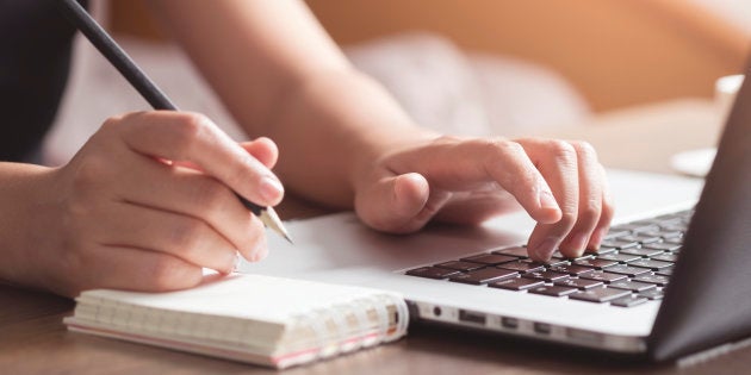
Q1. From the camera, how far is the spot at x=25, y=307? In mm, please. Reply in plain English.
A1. Around 755 mm.

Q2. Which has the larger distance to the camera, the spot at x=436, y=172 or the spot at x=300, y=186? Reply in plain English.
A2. The spot at x=300, y=186.

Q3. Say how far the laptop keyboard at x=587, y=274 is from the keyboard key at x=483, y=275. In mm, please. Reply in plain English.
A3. Somewhere around 47 mm.

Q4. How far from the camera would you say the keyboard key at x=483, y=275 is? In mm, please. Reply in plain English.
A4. About 747 mm from the camera.

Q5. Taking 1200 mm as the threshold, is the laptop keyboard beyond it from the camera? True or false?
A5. false

